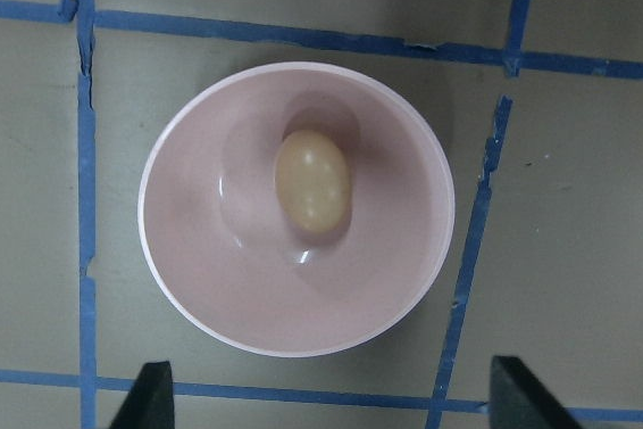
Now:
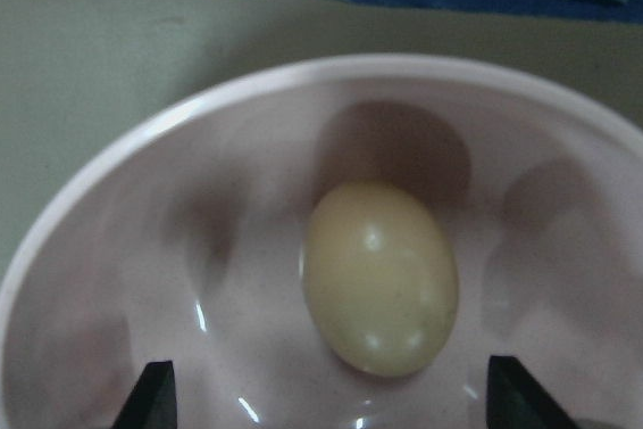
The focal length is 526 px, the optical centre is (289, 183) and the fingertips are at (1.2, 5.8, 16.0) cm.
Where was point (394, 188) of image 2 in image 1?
[321, 134]
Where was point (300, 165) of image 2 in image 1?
[275, 125]
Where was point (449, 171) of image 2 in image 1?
[352, 131]
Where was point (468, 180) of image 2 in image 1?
[362, 137]
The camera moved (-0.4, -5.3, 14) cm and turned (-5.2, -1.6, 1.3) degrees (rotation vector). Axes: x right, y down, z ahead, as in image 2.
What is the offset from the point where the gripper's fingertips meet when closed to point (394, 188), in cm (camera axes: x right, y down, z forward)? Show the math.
Match in image 1: (321, 134)
Lens distortion: small
Without the rotation = (321, 134) rotated by (5.2, 1.6, -1.3) degrees = (335, 84)
Disparity in y = 84 - 188 = -104 px
Pixels from centre = 84 - 183 = -99 px
Depth = (focal length * move down - pixels from centre * move ahead) / disparity = (526 * (-5.3) - (-99) * 14) / (-104) = (-2787.8 - (-1386)) / (-104) = -1401.8 / (-104) = 13.5 cm
Right of the camera = (x - centre x) * depth / focal length = (394 - 289) * 13.5 / 526 = 2.7 cm
Down from the camera = (y - centre y) * depth / focal length = (188 - 183) * 13.5 / 526 = 0.1 cm
From the fingertips = (right, down, depth) - fingertips = (2.7, 0.1, 13.5) - (1.2, 5.8, 16.0) = (1.5, -5.7, -2.5) cm
Would the fingertips close on that exact spot? no
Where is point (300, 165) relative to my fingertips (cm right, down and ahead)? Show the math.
Match in image 1: (275, 125)
Lens distortion: small
Without the rotation = (275, 125) rotated by (5.2, 1.6, -1.3) degrees = (288, 76)
Disparity in y = 76 - 165 = -89 px
Pixels from centre = 76 - 183 = -107 px
Depth = (focal length * move down - pixels from centre * move ahead) / disparity = (526 * (-5.3) - (-107) * 14) / (-89) = (-2787.8 - (-1498)) / (-89) = -1289.8 / (-89) = 14.5 cm
Right of the camera = (x - centre x) * depth / focal length = (300 - 289) * 14.5 / 526 = 0.3 cm
Down from the camera = (y - centre y) * depth / focal length = (165 - 183) * 14.5 / 526 = -0.5 cm
From the fingertips = (right, down, depth) - fingertips = (0.3, -0.5, 14.5) - (1.2, 5.8, 16.0) = (-0.9, -6.3, -1.5) cm
Would the fingertips close on that exact spot? no
